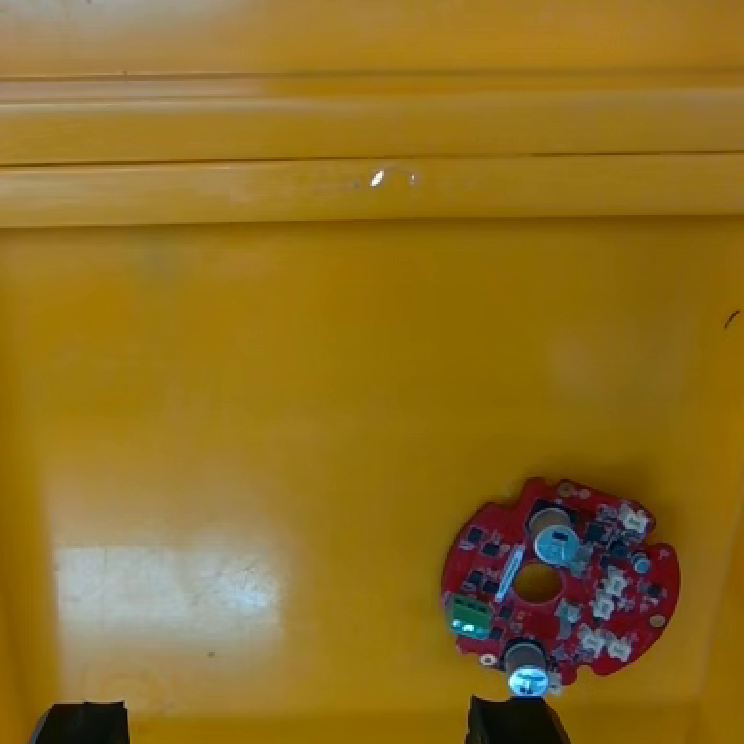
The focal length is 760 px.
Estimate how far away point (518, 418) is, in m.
0.281
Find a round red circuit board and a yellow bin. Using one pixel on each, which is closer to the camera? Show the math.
Round red circuit board: pixel (580, 576), depth ≈ 29.2 cm
Yellow bin: pixel (394, 133), depth ≈ 18.3 cm
Comparison: 18.3 < 29.2
Closer to the camera: yellow bin
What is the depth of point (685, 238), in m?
0.257
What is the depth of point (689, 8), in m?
0.232
